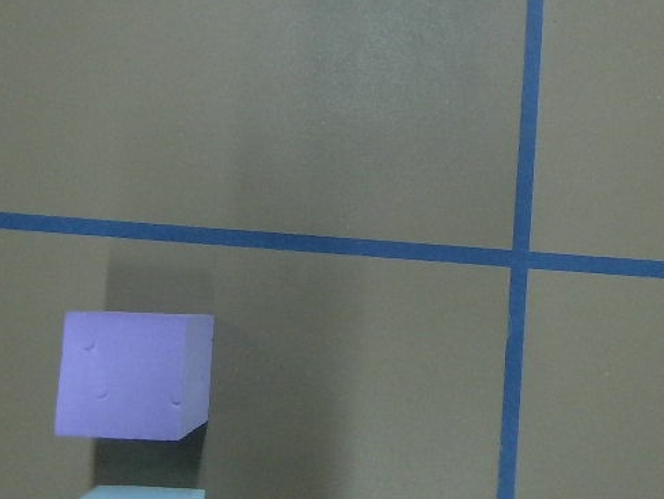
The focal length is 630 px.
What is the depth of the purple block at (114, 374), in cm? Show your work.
True span ≈ 7.9 cm
Endpoints: (60, 372), (209, 379)
Span in the image = √((209 − 60)² + (379 − 372)²) = 149 px
Depth = focal length × true span ÷ span in the image = 630 × 7.9 ÷ 149 = 33.4 cm
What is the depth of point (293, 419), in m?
0.37
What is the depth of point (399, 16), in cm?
38.9
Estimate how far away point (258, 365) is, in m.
0.37
